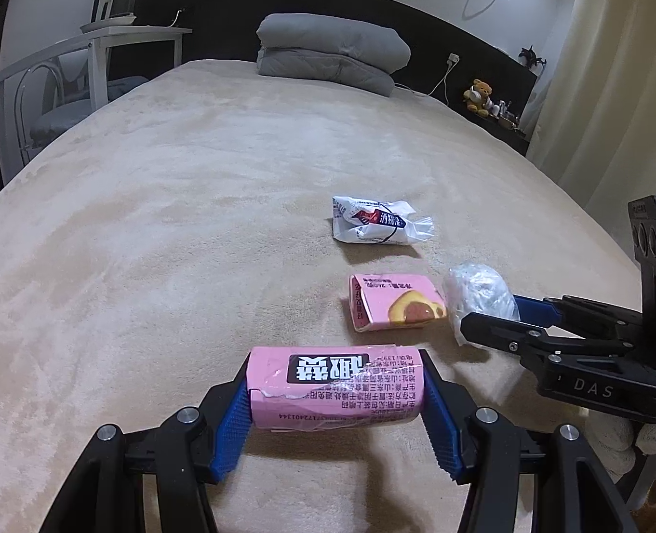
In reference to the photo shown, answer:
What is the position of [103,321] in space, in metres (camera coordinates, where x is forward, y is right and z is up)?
(0.138, -0.134, -0.030)

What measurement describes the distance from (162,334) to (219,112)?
50.4 cm

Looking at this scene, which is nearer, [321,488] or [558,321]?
[321,488]

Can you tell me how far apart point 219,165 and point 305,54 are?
107.4 centimetres

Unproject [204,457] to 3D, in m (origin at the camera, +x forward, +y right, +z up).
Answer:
(0.061, -0.033, -0.049)

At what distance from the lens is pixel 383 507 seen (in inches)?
4.18

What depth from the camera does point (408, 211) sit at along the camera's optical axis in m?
0.25

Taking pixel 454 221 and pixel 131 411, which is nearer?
pixel 131 411

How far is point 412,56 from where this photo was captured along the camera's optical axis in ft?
4.72

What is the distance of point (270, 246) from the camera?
0.22 meters

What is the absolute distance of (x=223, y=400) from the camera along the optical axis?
0.08 m

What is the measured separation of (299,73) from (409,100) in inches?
21.38

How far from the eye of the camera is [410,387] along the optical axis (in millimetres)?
95

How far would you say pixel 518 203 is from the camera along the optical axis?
47.4 centimetres

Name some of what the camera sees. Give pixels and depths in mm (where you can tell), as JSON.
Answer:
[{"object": "bag", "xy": [480, 296], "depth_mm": 174}, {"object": "bed", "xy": [145, 252], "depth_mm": 189}, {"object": "teddy bear", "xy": [478, 96], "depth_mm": 1560}, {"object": "white glove", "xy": [647, 445]}, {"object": "folded grey blanket", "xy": [333, 59], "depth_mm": 1062}, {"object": "white desk", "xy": [97, 45]}]

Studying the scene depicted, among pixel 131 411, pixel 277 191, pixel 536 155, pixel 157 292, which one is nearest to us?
pixel 131 411

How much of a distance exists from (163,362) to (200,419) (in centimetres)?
7.8

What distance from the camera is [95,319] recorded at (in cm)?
13.7
